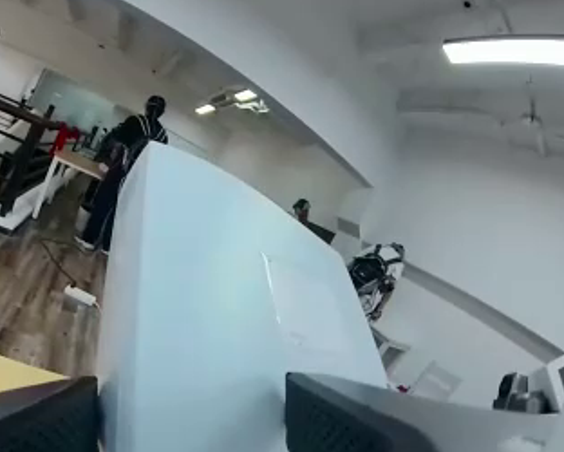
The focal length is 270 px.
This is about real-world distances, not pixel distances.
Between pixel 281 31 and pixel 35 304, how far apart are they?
306.2cm

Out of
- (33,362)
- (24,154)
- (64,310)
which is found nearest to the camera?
(33,362)

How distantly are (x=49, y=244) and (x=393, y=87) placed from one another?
168.66 inches

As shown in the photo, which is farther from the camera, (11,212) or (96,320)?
(11,212)

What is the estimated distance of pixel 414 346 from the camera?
113.54 inches

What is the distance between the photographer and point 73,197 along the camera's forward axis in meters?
3.328

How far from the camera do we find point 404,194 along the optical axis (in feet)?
11.767

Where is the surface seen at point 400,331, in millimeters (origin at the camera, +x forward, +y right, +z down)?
(3043, 1398, 1170)

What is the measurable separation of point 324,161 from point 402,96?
1804mm

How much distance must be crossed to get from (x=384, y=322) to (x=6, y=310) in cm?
358.0

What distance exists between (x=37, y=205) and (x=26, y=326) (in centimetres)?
171.0

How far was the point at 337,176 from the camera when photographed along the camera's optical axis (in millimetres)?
4703

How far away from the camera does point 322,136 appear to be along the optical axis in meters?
2.999

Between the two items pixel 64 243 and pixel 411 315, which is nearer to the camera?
pixel 64 243

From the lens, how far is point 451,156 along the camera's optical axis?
3340mm

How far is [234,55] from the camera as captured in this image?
7.345 ft

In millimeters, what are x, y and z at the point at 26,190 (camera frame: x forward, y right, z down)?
(1979, -2525, -425)

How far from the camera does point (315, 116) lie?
9.462 ft

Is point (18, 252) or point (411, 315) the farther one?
point (411, 315)

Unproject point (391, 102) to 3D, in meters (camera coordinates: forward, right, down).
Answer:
(3.495, 1.462, -1.589)

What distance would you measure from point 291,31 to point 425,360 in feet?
11.848

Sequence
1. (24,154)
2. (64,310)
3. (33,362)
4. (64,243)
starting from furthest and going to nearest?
(64,243) > (24,154) > (64,310) > (33,362)

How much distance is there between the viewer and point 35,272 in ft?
4.487
